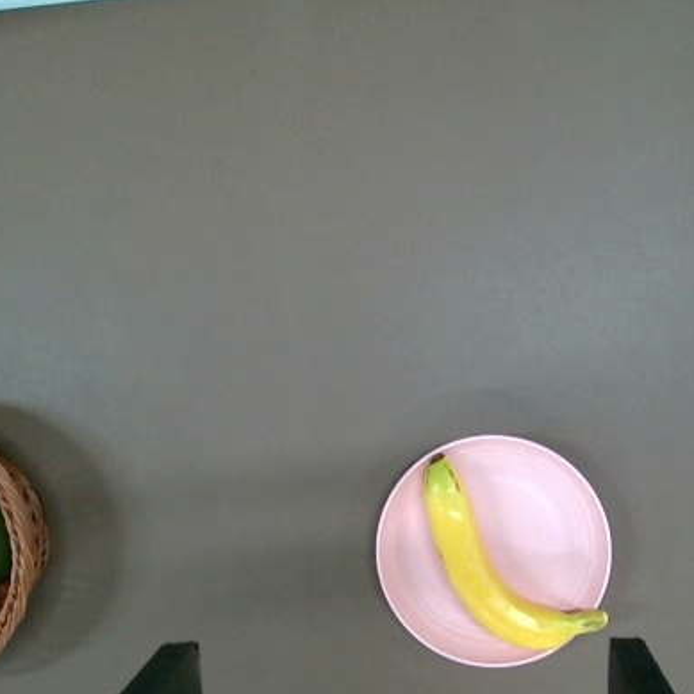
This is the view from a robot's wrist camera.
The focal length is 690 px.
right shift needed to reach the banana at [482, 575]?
yes
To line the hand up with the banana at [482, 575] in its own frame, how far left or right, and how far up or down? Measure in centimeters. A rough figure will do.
It's 4 centimeters to the right and 13 centimeters down.
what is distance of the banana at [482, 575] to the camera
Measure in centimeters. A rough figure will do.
Estimated at 56 centimeters.
